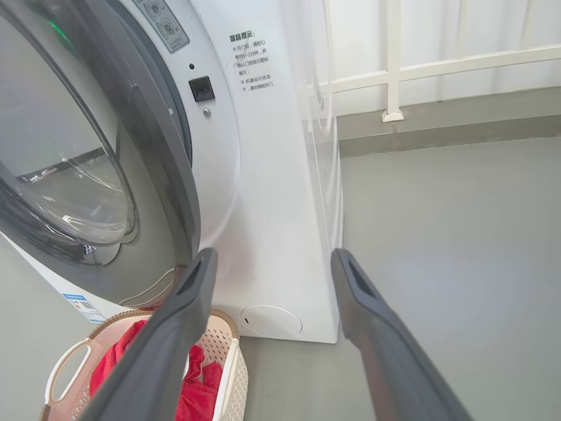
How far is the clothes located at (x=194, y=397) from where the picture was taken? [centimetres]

Roughly 40 cm from the viewpoint.

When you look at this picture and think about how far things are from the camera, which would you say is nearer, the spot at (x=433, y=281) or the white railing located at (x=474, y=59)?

The spot at (x=433, y=281) is closest.

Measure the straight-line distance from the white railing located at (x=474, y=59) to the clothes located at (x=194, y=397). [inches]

Best guess: 47 in.

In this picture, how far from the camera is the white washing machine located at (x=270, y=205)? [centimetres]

Around 32 cm.

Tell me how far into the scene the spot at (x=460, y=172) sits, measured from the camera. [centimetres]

It's about 85 cm away.

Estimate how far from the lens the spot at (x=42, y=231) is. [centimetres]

Roughly 40 cm from the viewpoint.

